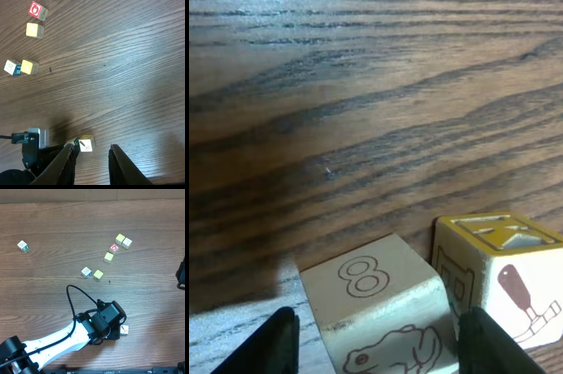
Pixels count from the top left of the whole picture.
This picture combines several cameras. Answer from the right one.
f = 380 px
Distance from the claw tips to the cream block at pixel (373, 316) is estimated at 1.1 cm.
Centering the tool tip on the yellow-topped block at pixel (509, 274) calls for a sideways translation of 3.4 cm to the right.
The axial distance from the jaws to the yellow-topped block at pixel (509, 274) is 0.5 cm.
